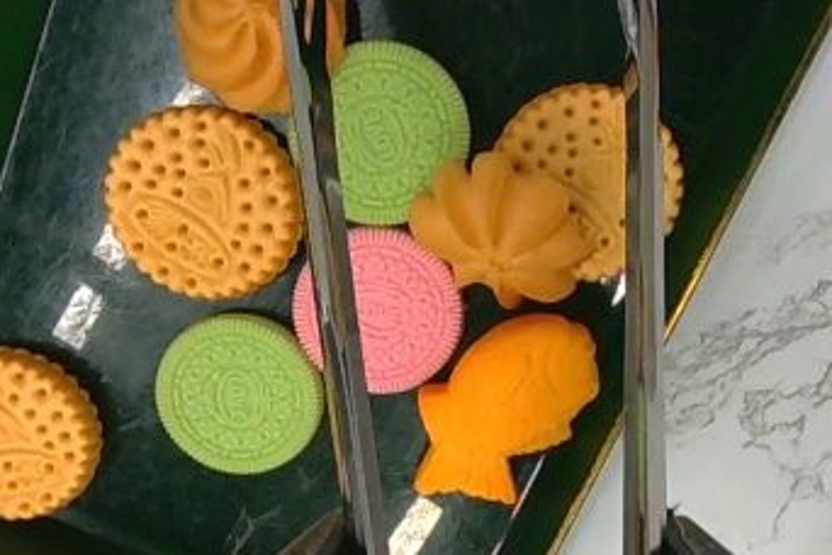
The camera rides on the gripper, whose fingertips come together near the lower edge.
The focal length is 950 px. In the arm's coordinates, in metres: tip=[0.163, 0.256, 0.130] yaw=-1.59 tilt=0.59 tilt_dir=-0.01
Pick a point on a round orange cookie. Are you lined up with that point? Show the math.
Round orange cookie: at (198, 181)
Where the gripper would land: (509, 380)
Offset right in the picture ~ -0.077 m
Offset up in the picture ~ 0.050 m
Picture right, in the arm's axes = (cos(yaw), sin(yaw)) = (cos(-1.59), sin(-1.59)) = (-0.019, -1.000)
Picture up, in the arm's axes = (-sin(yaw), cos(yaw)) = (1.000, -0.019)
Move = offset right * picture right + offset up * picture up = -0.077 * (-0.019, -1.000) + 0.050 * (1.000, -0.019) = (0.051, 0.076) m
Goal = tip + move = (0.163, 0.256) + (0.051, 0.076) = (0.214, 0.332) m
Length of the move = sqrt(0.051**2 + 0.076**2) = 0.092 m
Lined up (within 0.02 m)? 0.092 >= 0.02, so no
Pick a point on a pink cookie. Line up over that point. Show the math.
Pink cookie: at (405, 286)
Where the gripper would land: (509, 380)
Offset right in the picture ~ -0.027 m
Offset up in the picture ~ 0.022 m
Picture right, in the arm's axes = (cos(yaw), sin(yaw)) = (cos(-1.59), sin(-1.59)) = (-0.019, -1.000)
Picture up, in the arm's axes = (-sin(yaw), cos(yaw)) = (1.000, -0.019)
Move = offset right * picture right + offset up * picture up = -0.027 * (-0.019, -1.000) + 0.022 * (1.000, -0.019) = (0.023, 0.027) m
Goal = tip + move = (0.163, 0.256) + (0.023, 0.027) = (0.186, 0.283) m
Length of the move = sqrt(0.023**2 + 0.027**2) = 0.035 m
Lined up already (within 0.02 m)? 0.035 >= 0.02, so no
